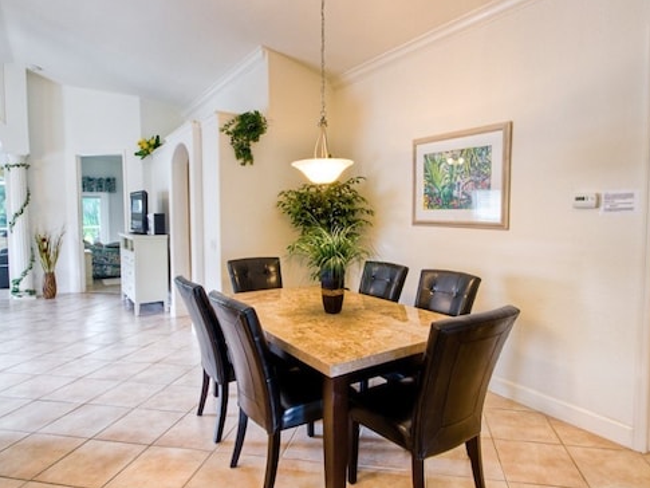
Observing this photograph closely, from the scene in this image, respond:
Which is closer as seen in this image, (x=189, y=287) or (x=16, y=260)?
(x=189, y=287)

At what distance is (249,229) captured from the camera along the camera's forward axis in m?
4.32

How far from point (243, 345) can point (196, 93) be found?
520cm

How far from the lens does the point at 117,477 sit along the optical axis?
2.20 m

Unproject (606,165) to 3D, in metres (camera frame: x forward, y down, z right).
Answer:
(2.29, -0.47, 1.68)

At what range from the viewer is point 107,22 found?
4284 millimetres

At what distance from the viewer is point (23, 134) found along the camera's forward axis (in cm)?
646

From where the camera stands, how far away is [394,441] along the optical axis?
1.77 m

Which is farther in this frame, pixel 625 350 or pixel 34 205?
pixel 34 205

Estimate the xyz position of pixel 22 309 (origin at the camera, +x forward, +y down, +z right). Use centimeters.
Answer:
(605, 94, -440)

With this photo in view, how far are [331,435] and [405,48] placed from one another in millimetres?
3259

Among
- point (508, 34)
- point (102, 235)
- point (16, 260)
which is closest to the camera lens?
point (508, 34)

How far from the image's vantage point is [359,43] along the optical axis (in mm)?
3686

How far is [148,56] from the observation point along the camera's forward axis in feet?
16.4

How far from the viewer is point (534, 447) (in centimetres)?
235

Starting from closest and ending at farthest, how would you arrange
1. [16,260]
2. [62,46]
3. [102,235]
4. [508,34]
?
[508,34], [62,46], [16,260], [102,235]

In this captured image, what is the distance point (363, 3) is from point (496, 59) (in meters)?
1.14

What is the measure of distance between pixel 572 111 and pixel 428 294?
149cm

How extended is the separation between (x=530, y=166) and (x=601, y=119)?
0.50 metres

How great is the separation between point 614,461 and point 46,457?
3197mm

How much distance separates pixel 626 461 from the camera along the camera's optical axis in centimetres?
218

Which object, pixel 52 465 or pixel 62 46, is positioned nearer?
pixel 52 465

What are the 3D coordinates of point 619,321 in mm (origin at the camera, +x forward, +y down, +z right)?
(2293, 453, 1744)
